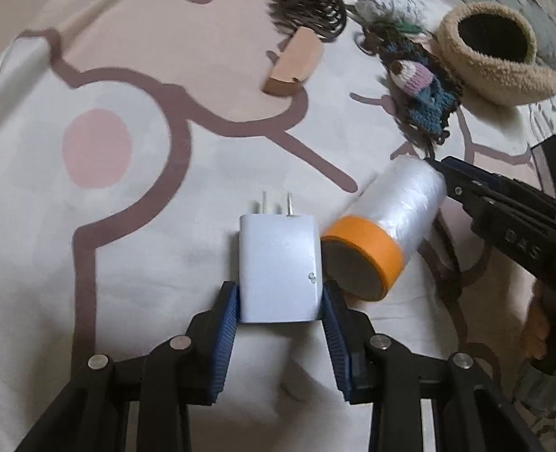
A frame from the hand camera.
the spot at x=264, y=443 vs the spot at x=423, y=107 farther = spot at x=423, y=107
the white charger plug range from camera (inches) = 4.5
